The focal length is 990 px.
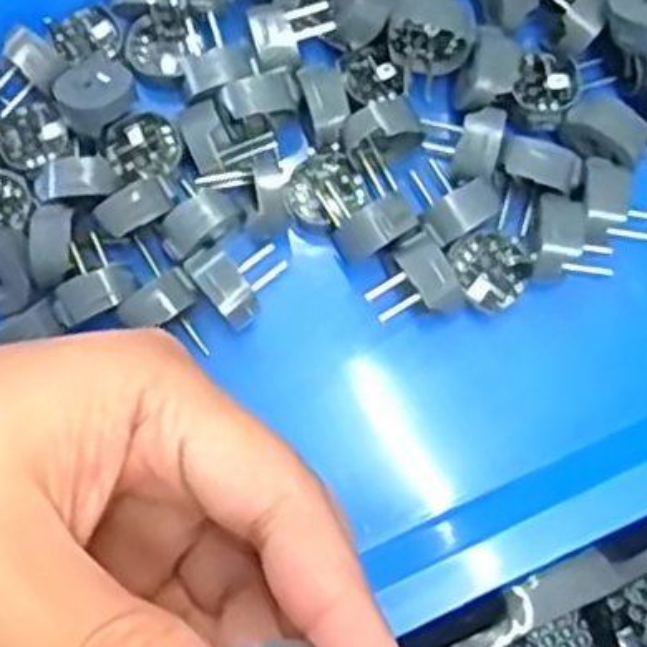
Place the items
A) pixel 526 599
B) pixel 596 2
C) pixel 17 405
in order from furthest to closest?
1. pixel 596 2
2. pixel 526 599
3. pixel 17 405

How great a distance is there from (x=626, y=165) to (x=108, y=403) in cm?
20.5

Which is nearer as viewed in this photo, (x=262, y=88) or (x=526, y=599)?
(x=526, y=599)

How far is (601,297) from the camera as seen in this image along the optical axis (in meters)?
0.35

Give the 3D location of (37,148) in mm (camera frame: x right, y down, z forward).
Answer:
(-102, -62, 344)

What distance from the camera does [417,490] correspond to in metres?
0.34

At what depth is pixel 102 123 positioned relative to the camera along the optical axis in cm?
32.9

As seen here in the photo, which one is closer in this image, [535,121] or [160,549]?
[160,549]

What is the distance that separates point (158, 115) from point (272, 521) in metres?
0.19

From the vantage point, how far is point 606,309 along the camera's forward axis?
0.35 m

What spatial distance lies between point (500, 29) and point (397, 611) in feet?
0.63

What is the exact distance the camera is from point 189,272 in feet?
1.06

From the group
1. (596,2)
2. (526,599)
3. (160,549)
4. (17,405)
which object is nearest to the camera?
(17,405)

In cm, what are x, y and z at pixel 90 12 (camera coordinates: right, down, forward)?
(-8.5, -11.3, 35.0)

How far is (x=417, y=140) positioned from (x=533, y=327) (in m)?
0.08

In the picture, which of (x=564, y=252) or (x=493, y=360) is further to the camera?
(x=493, y=360)

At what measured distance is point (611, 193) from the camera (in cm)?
32.8

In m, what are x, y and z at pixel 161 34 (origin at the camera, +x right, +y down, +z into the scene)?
(-0.059, -0.105, 0.350)

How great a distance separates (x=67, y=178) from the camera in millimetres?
325

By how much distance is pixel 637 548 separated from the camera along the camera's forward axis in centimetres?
29.6

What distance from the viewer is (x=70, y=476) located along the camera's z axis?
0.651 feet

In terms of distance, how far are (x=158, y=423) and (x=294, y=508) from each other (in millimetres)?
33

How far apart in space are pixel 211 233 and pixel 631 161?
0.462 ft
